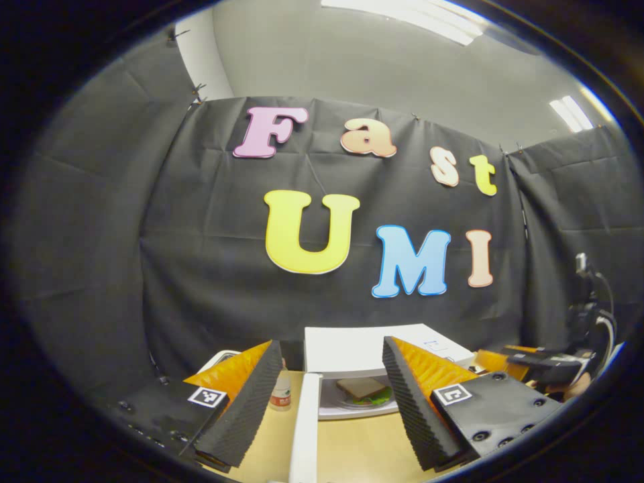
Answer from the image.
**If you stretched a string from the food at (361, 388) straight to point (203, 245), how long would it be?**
0.757 m

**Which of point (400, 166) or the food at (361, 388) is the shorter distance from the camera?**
The food at (361, 388)

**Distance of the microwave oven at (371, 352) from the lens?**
0.461 m

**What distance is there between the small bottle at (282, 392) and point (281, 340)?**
0.267 m

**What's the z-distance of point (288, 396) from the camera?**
0.450 m

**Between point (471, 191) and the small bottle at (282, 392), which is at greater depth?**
Point (471, 191)

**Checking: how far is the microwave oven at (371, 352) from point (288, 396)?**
0.289 m

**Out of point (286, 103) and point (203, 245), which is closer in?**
Point (203, 245)

